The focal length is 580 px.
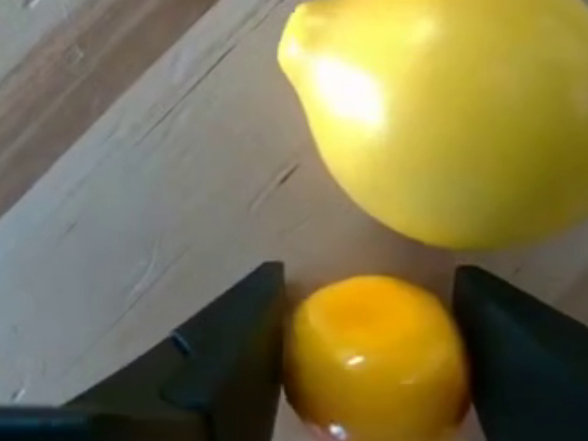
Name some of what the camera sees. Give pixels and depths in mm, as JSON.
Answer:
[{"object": "small yellow-orange fruit", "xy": [378, 365], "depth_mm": 86}, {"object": "lemon", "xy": [467, 102], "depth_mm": 75}]

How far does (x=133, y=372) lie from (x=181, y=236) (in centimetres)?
4.3

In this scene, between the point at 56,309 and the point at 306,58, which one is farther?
the point at 56,309

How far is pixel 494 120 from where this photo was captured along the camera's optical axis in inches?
2.96

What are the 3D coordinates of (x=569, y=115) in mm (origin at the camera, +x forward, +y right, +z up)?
(76, 37, 14)

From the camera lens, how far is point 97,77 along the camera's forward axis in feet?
0.343

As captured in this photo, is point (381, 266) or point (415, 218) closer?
point (415, 218)

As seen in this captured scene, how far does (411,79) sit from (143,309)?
0.065m

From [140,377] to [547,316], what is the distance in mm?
54

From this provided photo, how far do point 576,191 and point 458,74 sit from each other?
0.025 meters

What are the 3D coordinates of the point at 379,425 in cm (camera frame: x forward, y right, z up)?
(8.6, 1.3, -3.0)

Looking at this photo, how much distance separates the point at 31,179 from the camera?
10.5 cm

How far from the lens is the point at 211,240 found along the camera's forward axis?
108 mm

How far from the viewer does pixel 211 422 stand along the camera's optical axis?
0.061 meters

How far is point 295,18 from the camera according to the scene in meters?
0.085

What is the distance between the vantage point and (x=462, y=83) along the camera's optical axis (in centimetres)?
7.5

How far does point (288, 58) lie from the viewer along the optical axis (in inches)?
3.39

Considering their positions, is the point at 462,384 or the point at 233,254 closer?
the point at 462,384
